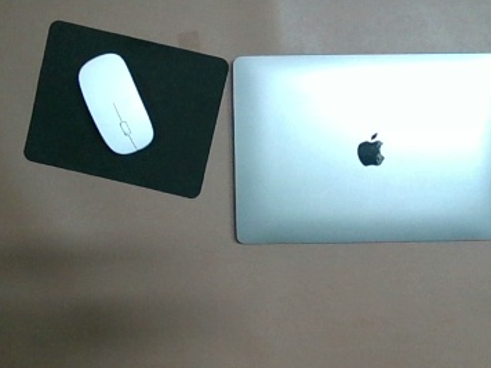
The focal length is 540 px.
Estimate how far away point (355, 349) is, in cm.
62.6
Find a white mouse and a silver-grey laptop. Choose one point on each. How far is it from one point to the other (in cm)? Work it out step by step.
White mouse: pixel (115, 105), depth: about 58.5 cm
Silver-grey laptop: pixel (363, 148), depth: about 60.1 cm
Gap in the image plane: about 27.9 cm
Depth gap = 60.1 - 58.5 = 1.6 cm
Total distance = sqrt(gap in the image plane^2 + depth gap^2) = sqrt(27.9^2 + 1.6^2) = 27.9 cm
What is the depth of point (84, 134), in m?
0.608
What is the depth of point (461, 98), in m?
0.597
